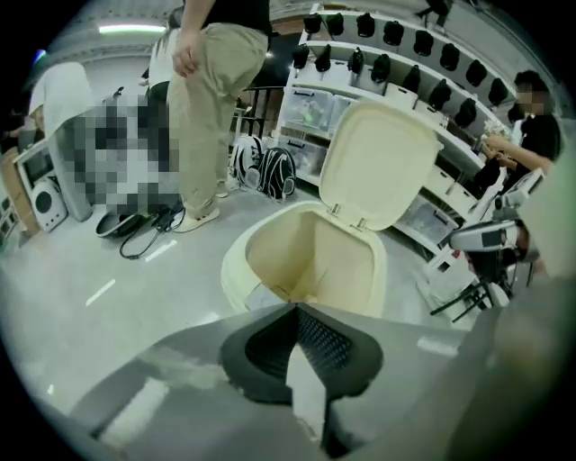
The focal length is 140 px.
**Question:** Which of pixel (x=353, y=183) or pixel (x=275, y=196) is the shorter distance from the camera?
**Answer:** Pixel (x=353, y=183)

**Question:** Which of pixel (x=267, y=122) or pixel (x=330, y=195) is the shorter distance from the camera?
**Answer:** Pixel (x=330, y=195)

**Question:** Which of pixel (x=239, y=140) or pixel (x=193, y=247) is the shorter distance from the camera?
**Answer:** Pixel (x=193, y=247)

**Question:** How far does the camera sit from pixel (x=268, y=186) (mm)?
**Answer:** 1053 mm

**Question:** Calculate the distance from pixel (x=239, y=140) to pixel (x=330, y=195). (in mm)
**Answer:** 1187 mm

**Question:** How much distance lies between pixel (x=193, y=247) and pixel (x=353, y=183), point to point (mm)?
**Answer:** 710 mm

